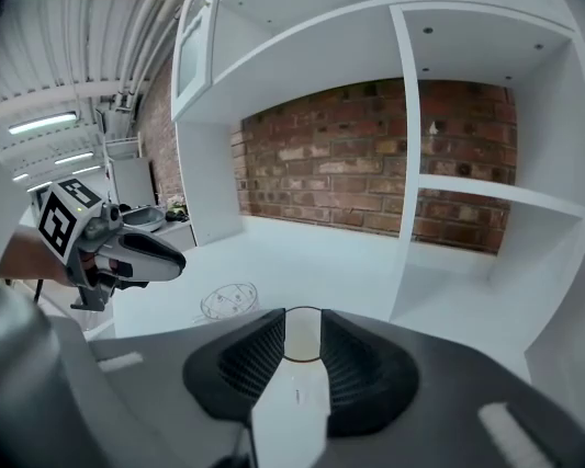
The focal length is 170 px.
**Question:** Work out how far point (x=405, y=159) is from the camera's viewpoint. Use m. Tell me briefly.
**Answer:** The camera is 0.387 m from point (x=405, y=159).

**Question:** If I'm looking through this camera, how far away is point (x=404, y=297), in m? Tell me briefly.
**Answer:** Approximately 0.295 m.

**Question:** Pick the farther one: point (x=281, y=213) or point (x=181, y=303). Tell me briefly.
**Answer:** I'd go with point (x=281, y=213).

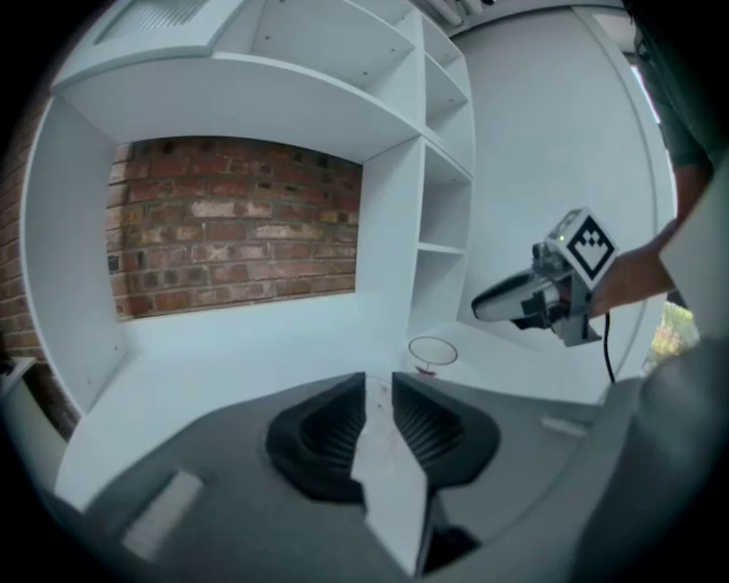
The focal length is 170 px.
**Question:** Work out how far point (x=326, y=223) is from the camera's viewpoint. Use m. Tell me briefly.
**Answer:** The camera is 0.548 m from point (x=326, y=223).

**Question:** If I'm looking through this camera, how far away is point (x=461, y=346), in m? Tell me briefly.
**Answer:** Approximately 0.455 m.

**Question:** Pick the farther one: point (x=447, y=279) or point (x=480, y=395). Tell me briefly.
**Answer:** I'd go with point (x=447, y=279).

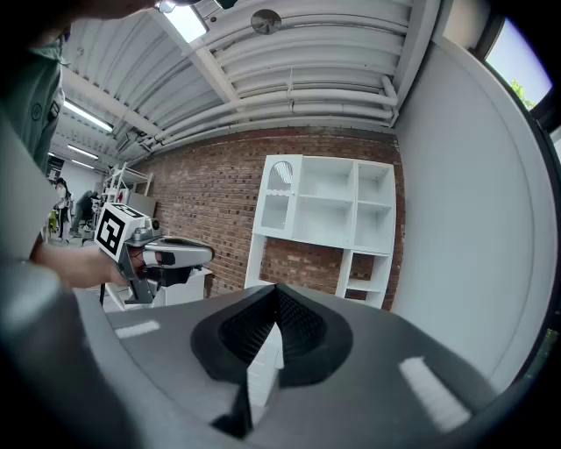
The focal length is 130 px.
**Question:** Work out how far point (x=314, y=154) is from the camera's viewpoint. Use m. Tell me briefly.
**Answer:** The camera is 1.299 m from point (x=314, y=154).

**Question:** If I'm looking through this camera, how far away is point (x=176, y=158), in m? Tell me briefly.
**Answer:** Approximately 1.987 m.

